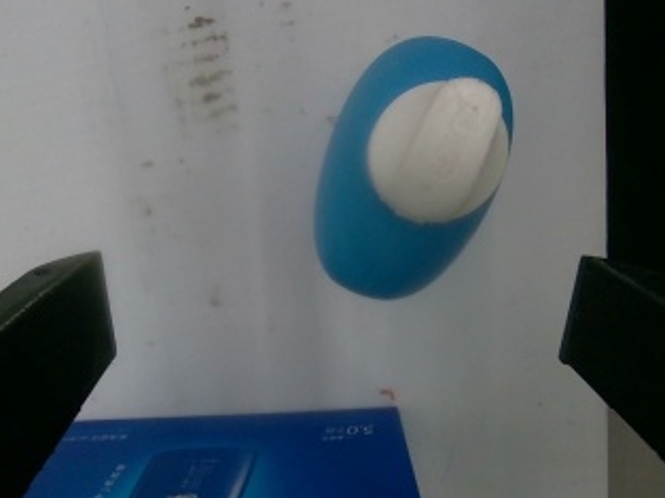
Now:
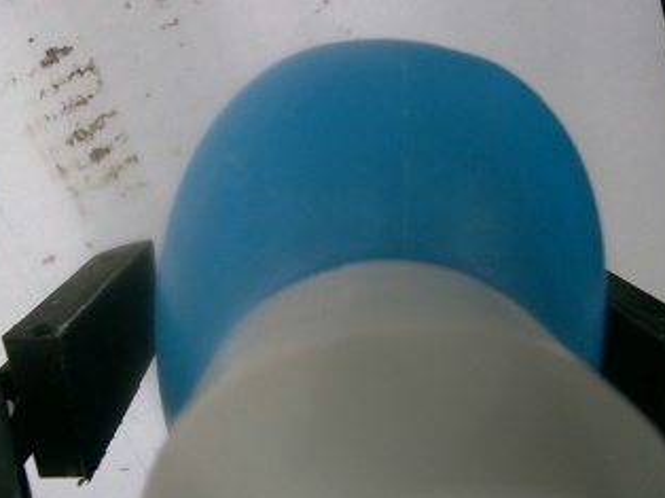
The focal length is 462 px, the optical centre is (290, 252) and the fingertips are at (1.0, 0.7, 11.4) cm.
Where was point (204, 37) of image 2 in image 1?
[307, 37]
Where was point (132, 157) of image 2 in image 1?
[233, 106]
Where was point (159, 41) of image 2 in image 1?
[276, 32]
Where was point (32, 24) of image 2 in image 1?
[191, 0]
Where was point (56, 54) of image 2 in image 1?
[201, 21]
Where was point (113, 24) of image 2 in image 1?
[247, 13]
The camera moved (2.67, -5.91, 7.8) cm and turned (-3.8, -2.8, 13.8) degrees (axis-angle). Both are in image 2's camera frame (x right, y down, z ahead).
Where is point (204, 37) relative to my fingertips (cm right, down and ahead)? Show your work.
Same point in image 1: (307, 37)
Lens distortion: small
Corrected for the turn = (307, 37) rotated by (3.8, 2.8, -13.8) degrees = (273, -2)
Disparity in x = 273 - 204 = 69 px
Pixels from centre = 273 - 290 = -17 px
Depth = (focal length * move right - pixels from centre * move ahead) / disparity = (462 * 2.67 - (-17) * 7.8) / 69 = (1233.54 - (-132.6)) / 69 = 1366.14 / 69 = 19.8 cm
Right of the camera = (x - centre x) * depth / focal length = (204 - 290) * 19.8 / 462 = -3.7 cm
Down from the camera = (y - centre y) * depth / focal length = (37 - 252) * 19.8 / 462 = -9.2 cm
Offset = (right, down, depth) - fingertips = (-3.7, -9.2, 19.8) - (1.0, 0.7, 11.4) = (-4.7, -9.9, 8.4) cm
Would closing now pinch that exact spot? no
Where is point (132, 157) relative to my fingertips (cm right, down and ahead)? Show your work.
Same point in image 1: (233, 106)
Lens distortion: small
Corrected for the turn = (233, 106) rotated by (3.8, 2.8, -13.8) degrees = (217, 89)
Disparity in x = 217 - 132 = 85 px
Pixels from centre = 217 - 290 = -73 px
Depth = (focal length * move right - pixels from centre * move ahead) / disparity = (462 * 2.67 - (-73) * 7.8) / 85 = (1233.54 - (-569.4)) / 85 = 1802.94 / 85 = 21.2 cm
Right of the camera = (x - centre x) * depth / focal length = (132 - 290) * 21.2 / 462 = -7.3 cm
Down from the camera = (y - centre y) * depth / focal length = (157 - 252) * 21.2 / 462 = -4.4 cm
Offset = (right, down, depth) - fingertips = (-7.3, -4.4, 21.2) - (1.0, 0.7, 11.4) = (-8.3, -5.1, 9.8) cm
Would closing now pinch that exact spot? no
